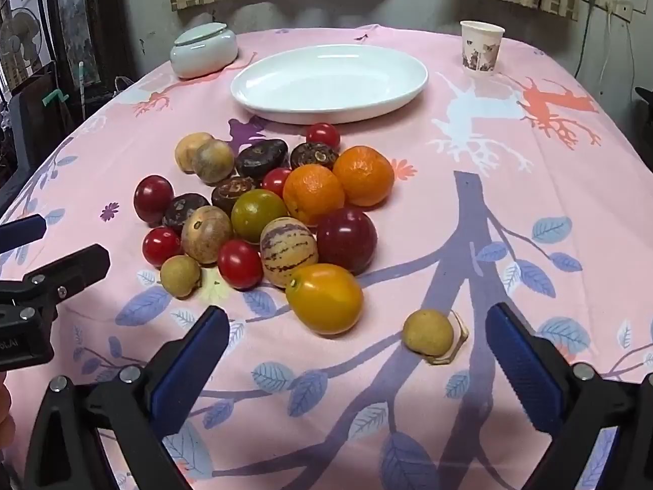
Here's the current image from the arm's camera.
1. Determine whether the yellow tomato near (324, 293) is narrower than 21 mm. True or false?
False
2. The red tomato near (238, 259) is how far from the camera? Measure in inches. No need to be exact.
7 in
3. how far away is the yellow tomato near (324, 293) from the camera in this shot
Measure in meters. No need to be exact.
0.15 m
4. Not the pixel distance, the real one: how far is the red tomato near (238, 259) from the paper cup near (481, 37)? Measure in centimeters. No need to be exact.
45 cm
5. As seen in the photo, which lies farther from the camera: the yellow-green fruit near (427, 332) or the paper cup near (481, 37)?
The paper cup
